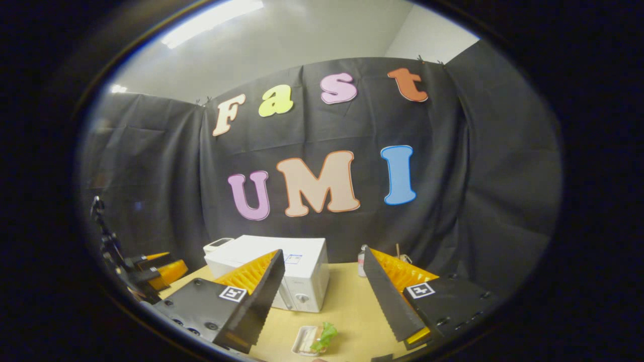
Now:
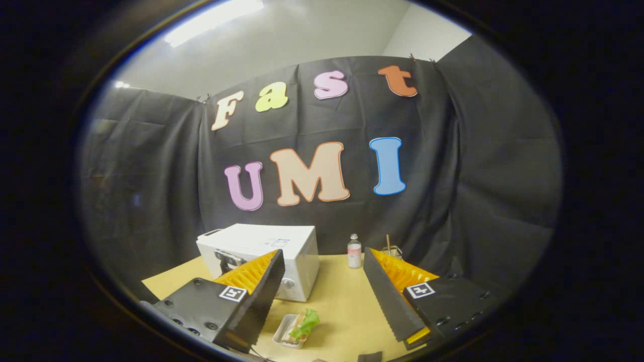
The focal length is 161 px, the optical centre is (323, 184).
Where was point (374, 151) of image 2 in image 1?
[385, 160]
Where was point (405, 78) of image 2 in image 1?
[415, 82]
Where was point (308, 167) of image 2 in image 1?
[316, 177]
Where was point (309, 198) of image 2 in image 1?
[318, 209]
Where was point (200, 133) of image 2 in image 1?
[201, 139]
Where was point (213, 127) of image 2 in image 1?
[214, 133]
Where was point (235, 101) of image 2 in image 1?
[237, 105]
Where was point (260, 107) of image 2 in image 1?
[264, 112]
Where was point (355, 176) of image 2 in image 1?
[365, 186]
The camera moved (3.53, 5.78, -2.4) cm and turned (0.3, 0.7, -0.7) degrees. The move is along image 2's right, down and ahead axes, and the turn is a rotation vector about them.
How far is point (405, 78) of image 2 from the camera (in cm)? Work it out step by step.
In image 1: (415, 82)
Lens distortion: too large to triangulate
Depth by eye ≈ 62.0 cm
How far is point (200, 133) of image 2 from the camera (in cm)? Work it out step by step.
In image 1: (201, 139)
Lens distortion: too large to triangulate
Depth by eye ≈ 89.4 cm
